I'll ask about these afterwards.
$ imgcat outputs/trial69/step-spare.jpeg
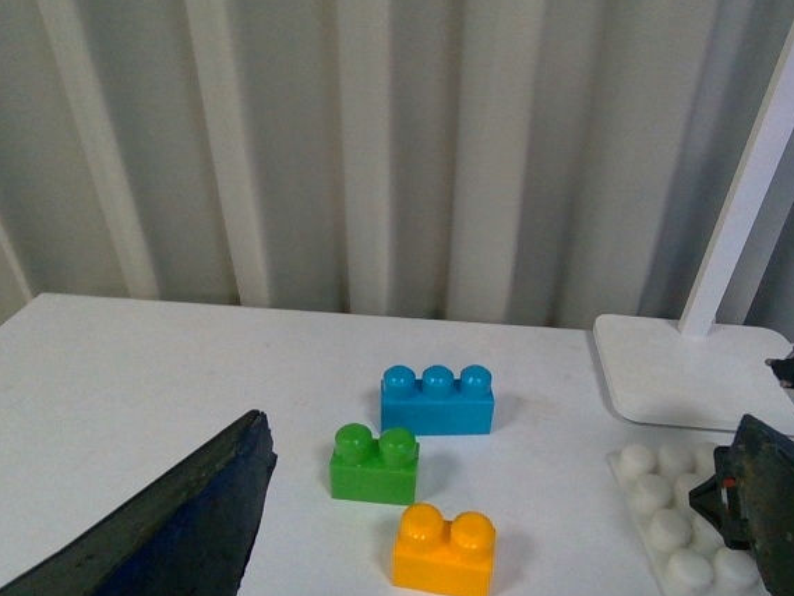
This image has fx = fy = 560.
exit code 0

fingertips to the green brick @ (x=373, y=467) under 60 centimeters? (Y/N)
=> Y
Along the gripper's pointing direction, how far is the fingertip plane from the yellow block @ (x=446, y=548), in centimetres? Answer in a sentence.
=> The yellow block @ (x=446, y=548) lies ahead of the gripper tips, along the gripper axis, by 16 centimeters.
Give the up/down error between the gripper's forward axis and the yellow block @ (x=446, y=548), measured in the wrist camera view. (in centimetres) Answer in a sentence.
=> In the gripper frame, the yellow block @ (x=446, y=548)'s up/down displacement from the approach line is 23 centimeters down.
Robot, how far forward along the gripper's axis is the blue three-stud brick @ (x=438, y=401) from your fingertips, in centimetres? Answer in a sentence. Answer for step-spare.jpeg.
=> The gripper's remaining advance to be level with the blue three-stud brick @ (x=438, y=401) is 30 centimeters.
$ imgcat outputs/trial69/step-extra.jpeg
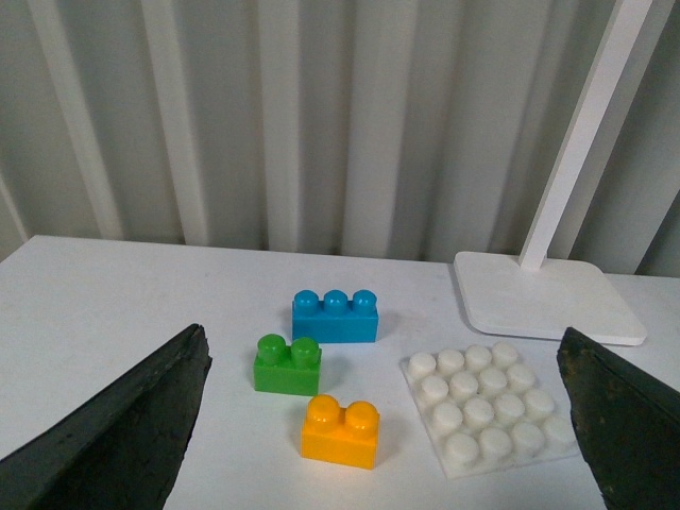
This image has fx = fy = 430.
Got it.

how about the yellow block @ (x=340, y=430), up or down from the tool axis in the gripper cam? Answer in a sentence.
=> To point right at the yellow block @ (x=340, y=430), the image-frame shift for the gripper is down.
